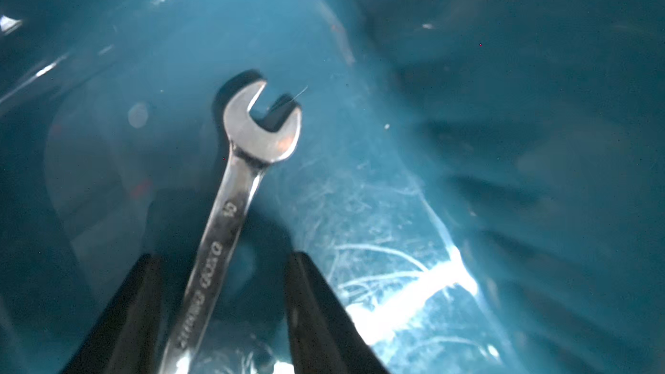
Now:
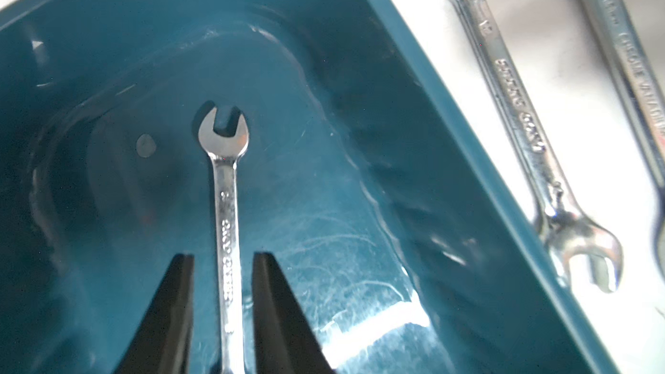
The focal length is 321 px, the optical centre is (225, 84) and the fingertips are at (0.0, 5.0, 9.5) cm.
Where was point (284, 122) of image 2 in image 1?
[321, 110]
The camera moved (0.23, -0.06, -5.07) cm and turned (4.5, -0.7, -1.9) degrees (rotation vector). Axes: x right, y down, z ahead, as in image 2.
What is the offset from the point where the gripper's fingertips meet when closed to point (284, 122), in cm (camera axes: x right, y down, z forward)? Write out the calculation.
Match in image 1: (321, 110)
Lens distortion: small
Corrected for the turn = (321, 110) rotated by (-4.5, 0.7, 1.9) degrees = (325, 139)
Shift in x = 325 − 284 = 41 px
Pixels from centre = 325 − 225 = 100 px
Depth = (focal length × move right − pixels from centre × move ahead) ÷ shift = (321 × 0.23 − 100 × (-5.07)) ÷ 41 = (73.83 − (-507)) ÷ 41 = 580.83 ÷ 41 = 14.2 cm
Right of the camera = (x − centre x) × depth ÷ focal length = (284 − 225) × 14.2 ÷ 321 = 2.6 cm
Down from the camera = (y − centre y) × depth ÷ focal length = (122 − 84) × 14.2 ÷ 321 = 1.7 cm
From the fingertips = (right, down, depth) − fingertips = (2.6, 1.7, 14.2) − (0.0, 5.0, 9.5) = (2.6, -3.3, 4.7) cm
Between the fingers? no
